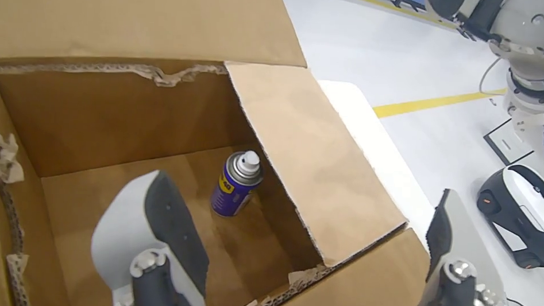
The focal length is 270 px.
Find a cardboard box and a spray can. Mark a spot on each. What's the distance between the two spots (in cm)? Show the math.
Cardboard box: at (119, 63), depth ~ 22.9 cm
Spray can: at (242, 177), depth ~ 29.2 cm
Gap across the image ~ 13.5 cm
Depth gap = 29.2 - 22.9 = 6.3 cm
Distance = sqrt(gap across the image**2 + depth gap**2) = sqrt(13.5**2 + 6.3**2) = 14.9 cm
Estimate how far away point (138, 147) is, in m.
0.320
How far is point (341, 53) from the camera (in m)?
2.171
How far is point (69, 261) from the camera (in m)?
0.262
